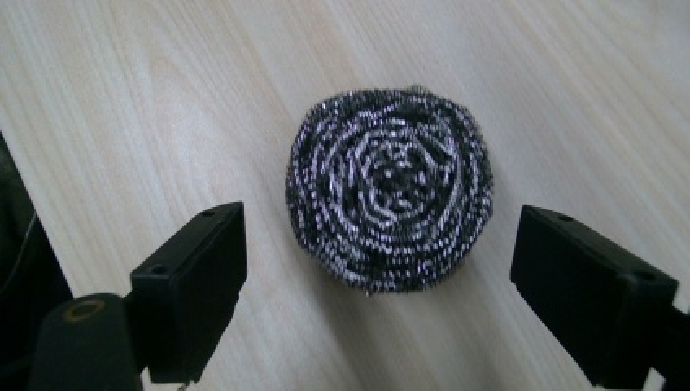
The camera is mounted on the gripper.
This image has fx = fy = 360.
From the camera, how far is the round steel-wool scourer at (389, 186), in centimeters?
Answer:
Approx. 9.8 cm
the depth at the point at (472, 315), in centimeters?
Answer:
Approx. 12.5 cm
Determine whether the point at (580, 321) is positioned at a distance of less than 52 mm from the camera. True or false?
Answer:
False
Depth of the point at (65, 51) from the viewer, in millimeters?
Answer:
Approx. 144 mm
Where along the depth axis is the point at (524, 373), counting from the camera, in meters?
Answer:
Approx. 0.122 m
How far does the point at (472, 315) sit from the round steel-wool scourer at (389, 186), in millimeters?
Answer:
Approx. 62 mm
